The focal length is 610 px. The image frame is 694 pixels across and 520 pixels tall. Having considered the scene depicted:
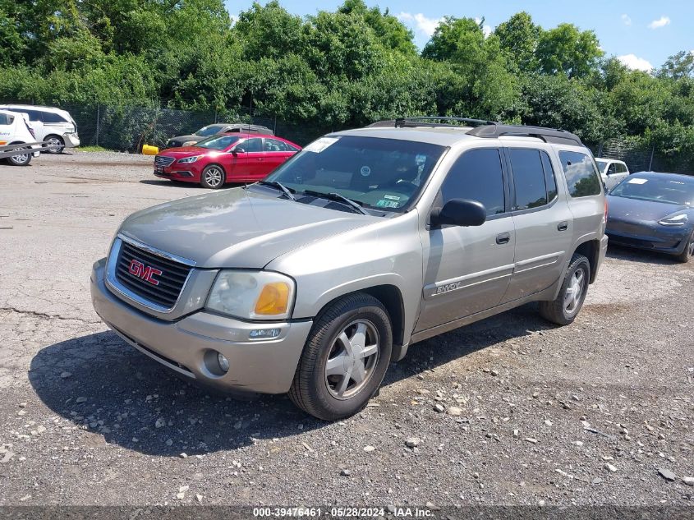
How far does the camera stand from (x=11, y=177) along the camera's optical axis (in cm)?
1495

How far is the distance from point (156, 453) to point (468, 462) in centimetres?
176

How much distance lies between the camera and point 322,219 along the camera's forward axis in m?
3.92

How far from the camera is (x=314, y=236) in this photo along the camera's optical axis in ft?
11.9

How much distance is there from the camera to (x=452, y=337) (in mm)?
5645

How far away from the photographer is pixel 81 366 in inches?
170

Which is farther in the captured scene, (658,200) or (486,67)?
(486,67)

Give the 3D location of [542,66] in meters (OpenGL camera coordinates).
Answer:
(20.58, 20.41, -64.44)

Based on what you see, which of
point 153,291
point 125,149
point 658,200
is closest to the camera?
point 153,291

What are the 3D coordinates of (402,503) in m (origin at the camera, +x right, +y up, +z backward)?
(0.28, -1.23, -3.09)

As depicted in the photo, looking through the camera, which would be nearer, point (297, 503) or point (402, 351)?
point (297, 503)

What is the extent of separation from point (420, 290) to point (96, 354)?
2.45 meters

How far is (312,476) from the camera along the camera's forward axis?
10.7 feet

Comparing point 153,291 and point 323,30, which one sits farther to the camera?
point 323,30

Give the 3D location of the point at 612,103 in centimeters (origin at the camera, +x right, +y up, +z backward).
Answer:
(1447, 855, -3338)

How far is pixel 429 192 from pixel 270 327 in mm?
1588

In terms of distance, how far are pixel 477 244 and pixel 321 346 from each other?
1600 mm

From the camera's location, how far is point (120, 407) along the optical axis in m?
3.80

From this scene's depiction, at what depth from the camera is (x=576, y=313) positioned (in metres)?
6.47

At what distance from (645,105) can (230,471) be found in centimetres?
3545

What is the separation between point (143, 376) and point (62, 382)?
514 millimetres

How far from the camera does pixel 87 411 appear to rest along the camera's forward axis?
3730 mm

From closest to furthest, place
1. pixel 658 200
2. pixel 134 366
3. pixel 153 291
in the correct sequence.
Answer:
pixel 153 291 → pixel 134 366 → pixel 658 200
